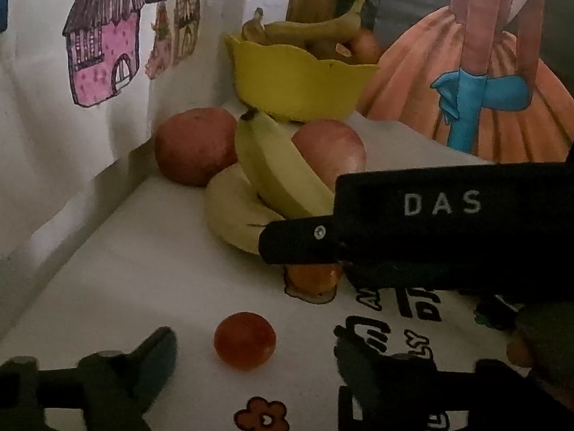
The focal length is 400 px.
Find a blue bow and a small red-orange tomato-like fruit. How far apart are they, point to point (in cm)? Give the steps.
Blue bow: at (484, 80), depth ≈ 74.5 cm
Small red-orange tomato-like fruit: at (245, 341), depth ≈ 16.0 cm
Offset across the image ≈ 67.7 cm
Depth offset = 74.5 − 16.0 = 58.5 cm
Straight-line distance = √(offset across the image² + depth offset²) = √(67.7² + 58.5²) = 89.5 cm
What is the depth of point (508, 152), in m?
0.821
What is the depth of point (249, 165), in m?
0.214
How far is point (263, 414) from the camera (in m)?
0.151
